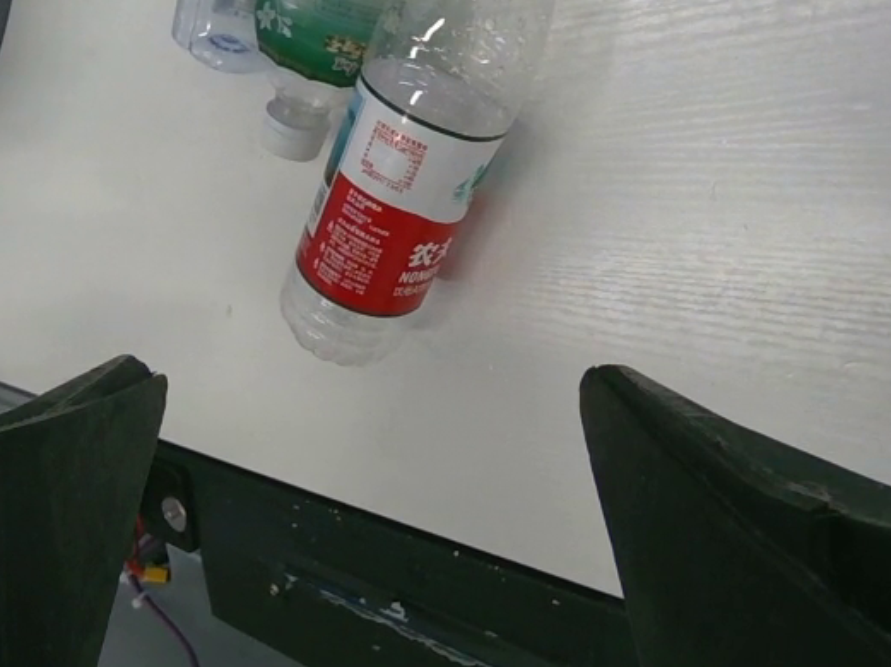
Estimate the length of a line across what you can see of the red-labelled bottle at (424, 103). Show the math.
Real size ≈ 5.9 cm
Edge pixels: (358, 80), (505, 133)
Apparent size = √((505 − 358)² + (133 − 80)²) = 156 px
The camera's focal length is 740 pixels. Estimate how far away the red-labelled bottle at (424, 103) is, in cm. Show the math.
Distance from the camera = focal length × real size / apparent size = 740 × 5.9 / 156 = 28.0 cm
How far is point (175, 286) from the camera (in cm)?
50.0
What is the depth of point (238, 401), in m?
0.48
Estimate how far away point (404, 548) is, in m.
0.42
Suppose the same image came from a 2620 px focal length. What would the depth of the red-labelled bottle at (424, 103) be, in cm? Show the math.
Distance from the camera = focal length × real size / apparent size = 2620 × 5.9 / 156 = 99.1 cm
